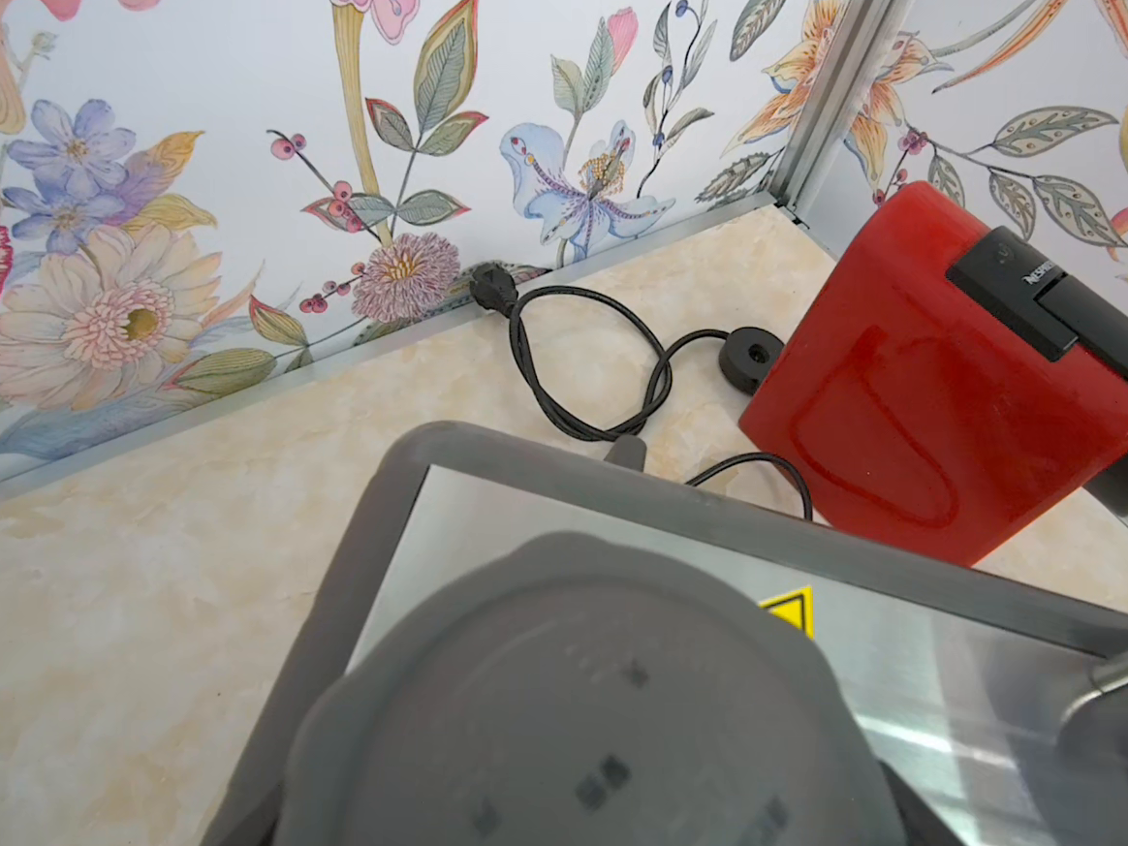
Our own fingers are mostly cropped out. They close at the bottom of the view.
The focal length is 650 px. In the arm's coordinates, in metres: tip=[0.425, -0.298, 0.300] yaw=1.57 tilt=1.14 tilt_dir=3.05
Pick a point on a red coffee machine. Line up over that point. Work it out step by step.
Red coffee machine: at (966, 390)
Spot straight below the gripper: (594, 802)
Offset right in the image ≈ 0.247 m
Offset up in the image ≈ 0.229 m
Image right, in the arm's axes = (cos(yaw), sin(yaw)) = (cos(1.57), sin(1.57)) = (0.001, 1.000)
Image up, in the arm's axes = (-sin(yaw), cos(yaw)) = (-1.000, 0.001)
Move = offset right × image right + offset up × image up = 0.247 × (0.001, 1.000) + 0.229 × (-1.000, 0.001) = (-0.229, 0.247) m
Target = tip + move = (0.425, -0.298) + (-0.229, 0.247) = (0.196, -0.051) m
Distance to move = √((-0.229)² + 0.247²) = 0.337 m
Lined up already (within 0.02 m)? 0.337 ≥ 0.02, so no
